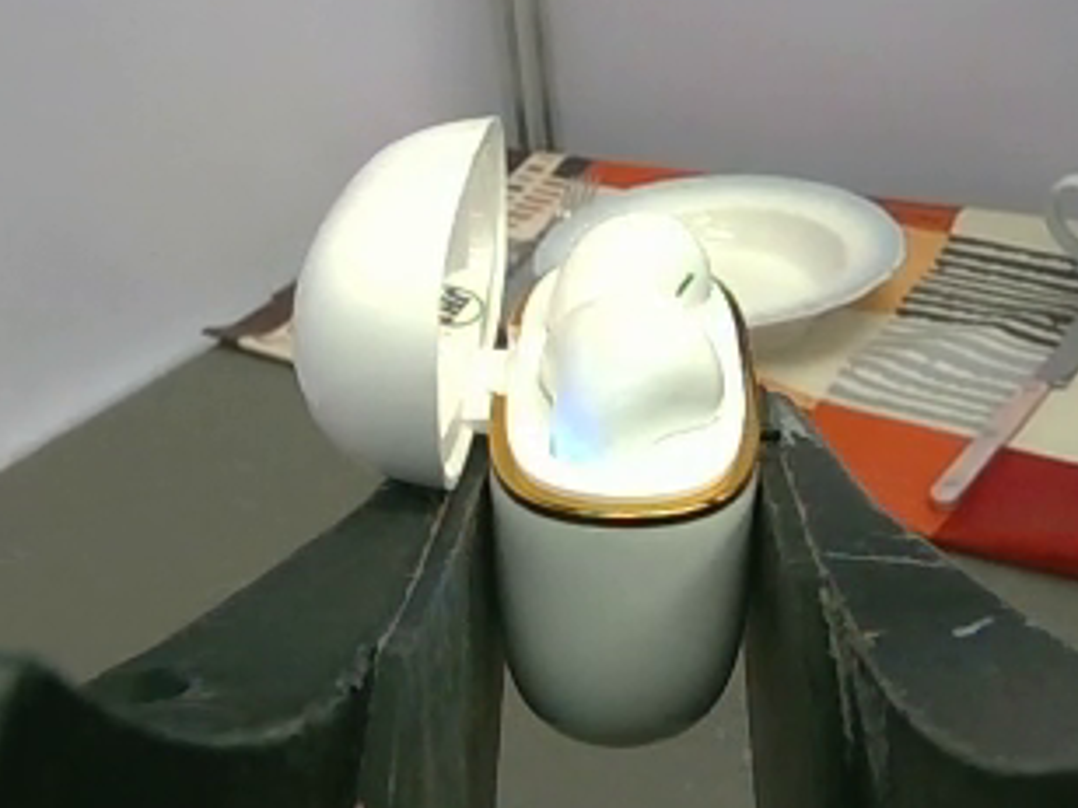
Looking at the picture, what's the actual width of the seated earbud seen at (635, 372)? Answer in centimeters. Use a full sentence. Width-wise, the seated earbud seen at (635, 372) comes in at 1.5 centimeters.
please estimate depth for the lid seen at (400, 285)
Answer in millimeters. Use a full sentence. From where the picture was taken, the lid seen at (400, 285) is about 108 millimeters away.
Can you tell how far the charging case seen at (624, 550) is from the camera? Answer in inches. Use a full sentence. The charging case seen at (624, 550) has a depth from the camera of 4.2 inches.
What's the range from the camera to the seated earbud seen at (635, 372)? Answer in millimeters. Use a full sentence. Relative to the camera, the seated earbud seen at (635, 372) sits at a depth of 112 millimeters.
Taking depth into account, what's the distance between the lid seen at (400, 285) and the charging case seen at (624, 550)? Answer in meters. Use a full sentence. From the lid seen at (400, 285) to the charging case seen at (624, 550) it is 0.027 meters.
